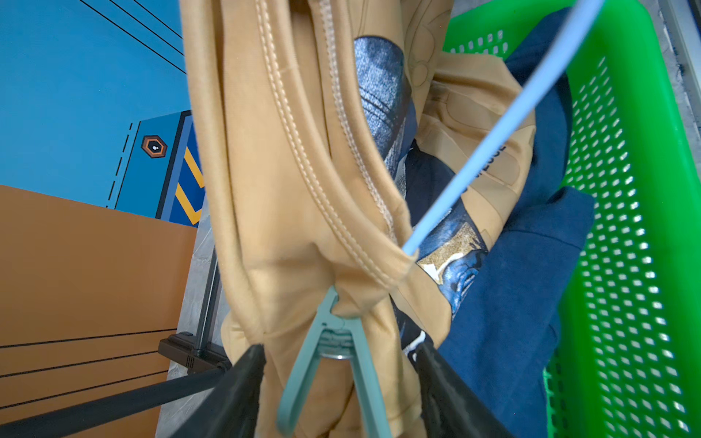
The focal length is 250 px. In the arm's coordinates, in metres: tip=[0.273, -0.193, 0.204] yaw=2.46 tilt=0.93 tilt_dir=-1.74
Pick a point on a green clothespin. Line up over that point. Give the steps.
Green clothespin: pixel (329, 337)
Going straight down, the gripper lands at: (343, 353)
Offset right in the image ≈ -0.001 m
Offset up in the image ≈ 0.007 m
Image right, in the arm's axes = (cos(yaw), sin(yaw)) = (cos(2.46), sin(2.46)) = (-0.777, 0.630)
Image up, in the arm's axes = (-sin(yaw), cos(yaw)) = (-0.630, -0.777)
Move = offset right × image right + offset up × image up = -0.001 × (-0.777, 0.630) + 0.007 × (-0.630, -0.777) = (-0.004, -0.006) m
New position = tip + move = (0.273, -0.193) + (-0.004, -0.006) = (0.269, -0.199) m
Distance to move = √((-0.004)² + (-0.006)²) = 0.007 m
Lined up before moving (within 0.02 m)? 0.007 < 0.02, so yes
